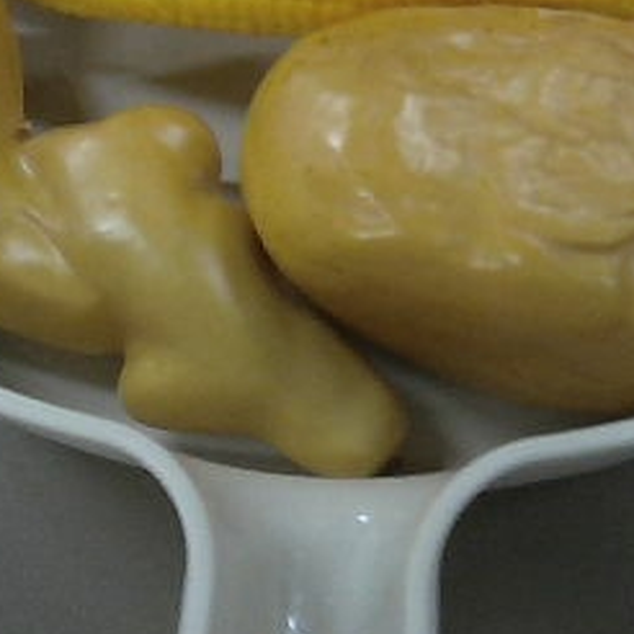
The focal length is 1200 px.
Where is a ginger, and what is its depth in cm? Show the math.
Pixel: (94, 235)
Edges: (23, 334), (181, 111)
Span in the image = sqrt((181 - 23)^2 + (334 - 111)^2) = 273 px
Actual span: about 4.6 cm
Depth = focal length * actual span / span in the image = 1200 * 4.6 / 273 = 20.2 cm
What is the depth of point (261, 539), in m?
0.154
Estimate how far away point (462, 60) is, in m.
0.178
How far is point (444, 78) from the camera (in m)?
0.177
